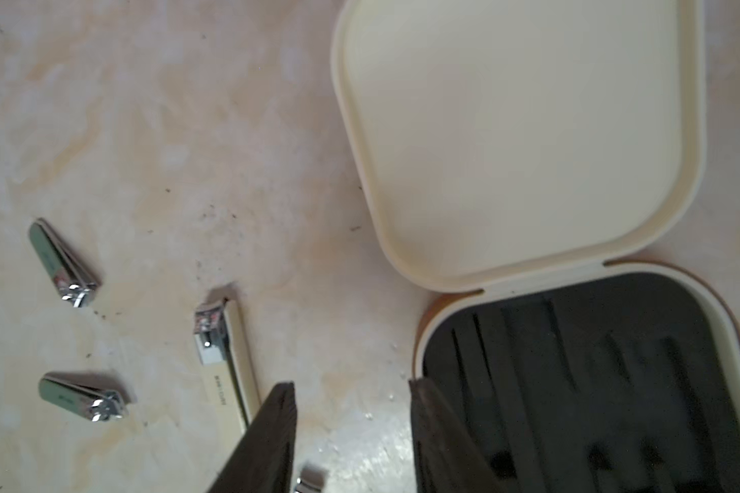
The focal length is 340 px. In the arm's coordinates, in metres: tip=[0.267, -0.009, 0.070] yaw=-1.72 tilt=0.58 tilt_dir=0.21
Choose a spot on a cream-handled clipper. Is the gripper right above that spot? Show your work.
Cream-handled clipper: at (229, 383)
Where the gripper would land: (378, 348)
Error right in the image ≈ -0.068 m
Error up in the image ≈ -0.016 m
Image right, in the arm's axes = (cos(yaw), sin(yaw)) = (cos(-1.72), sin(-1.72)) = (-0.149, -0.989)
Image up, in the arm's axes = (-sin(yaw), cos(yaw)) = (0.989, -0.149)
Move = error right × image right + error up × image up = -0.068 × (-0.149, -0.989) + (-0.016) × (0.989, -0.149) = (-0.006, 0.070) m
New position = tip + move = (0.267, -0.009) + (-0.006, 0.070) = (0.261, 0.061) m
Length of the move = √((-0.006)² + 0.070²) = 0.070 m
Lined up (within 0.02 m)? 0.070 ≥ 0.02, so no
